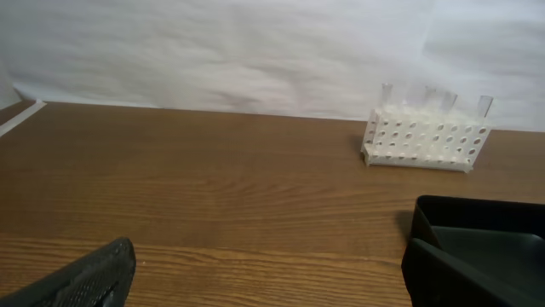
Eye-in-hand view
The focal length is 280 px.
For the fingers to line up with the black tray near [479, 252], the hand should shift 24 cm to the right.
For the fingertips to be even with the black tray near [479, 252], the arm must advance 18 cm.
